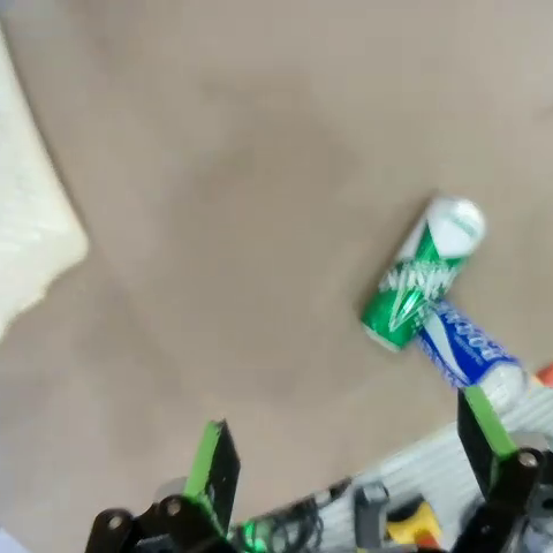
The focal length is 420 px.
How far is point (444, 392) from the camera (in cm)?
45.1
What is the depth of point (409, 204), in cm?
36.8
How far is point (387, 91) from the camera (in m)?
0.327
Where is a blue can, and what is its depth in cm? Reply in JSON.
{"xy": [460, 348], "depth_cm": 31.5}
